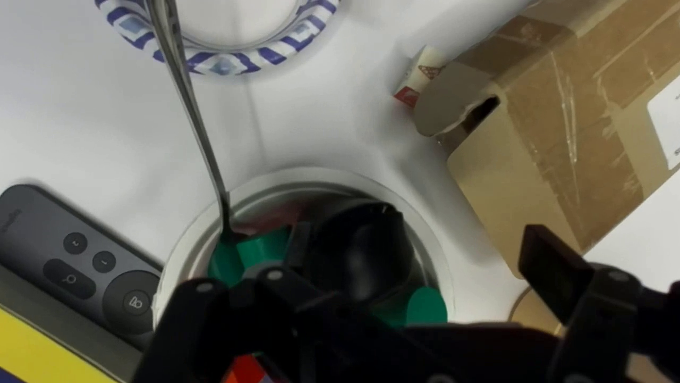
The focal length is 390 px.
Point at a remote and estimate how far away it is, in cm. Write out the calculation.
Pixel: (69, 256)
Endpoints: (56, 297), (99, 227)
Size in pixels = √((99 - 56)² + (297 - 227)²) = 82 px
Actual size ≈ 4.8 cm
Depth = focal length · actual size / size in pixels = 390 · 4.8 / 82 = 22.8 cm
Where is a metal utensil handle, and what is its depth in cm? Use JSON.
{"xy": [194, 111], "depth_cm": 17.9}
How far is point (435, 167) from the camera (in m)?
0.28
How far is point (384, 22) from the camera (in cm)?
26.9
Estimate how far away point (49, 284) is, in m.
0.23
